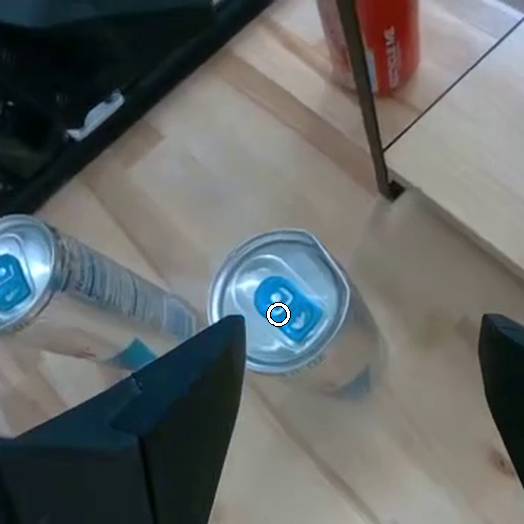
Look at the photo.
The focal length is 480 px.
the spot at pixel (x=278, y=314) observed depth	165 mm.
